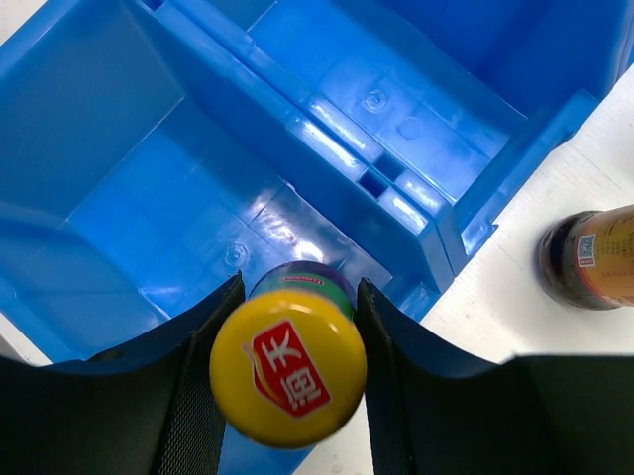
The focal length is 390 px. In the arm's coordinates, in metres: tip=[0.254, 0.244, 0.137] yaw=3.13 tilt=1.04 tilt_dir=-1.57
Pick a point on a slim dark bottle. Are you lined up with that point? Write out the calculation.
Slim dark bottle: at (287, 381)
Going straight down, the gripper lands at: (300, 286)
Gap right in the image ~ 0.001 m
Gap up in the image ~ -0.024 m
Image right, in the arm's axes = (cos(yaw), sin(yaw)) = (cos(3.13), sin(3.13)) = (-1.000, 0.012)
Image up, in the arm's axes = (-sin(yaw), cos(yaw)) = (-0.012, -1.000)
Move = gap right * image right + gap up * image up = 0.001 * (-1.000, 0.012) + (-0.024) * (-0.012, -1.000) = (-0.001, 0.024) m
Goal = tip + move = (0.254, 0.244) + (-0.001, 0.024) = (0.253, 0.268) m
Distance to move = sqrt((-0.001)**2 + 0.024**2) = 0.024 m
Lined up (within 0.02 m)? 0.024 >= 0.02, so no
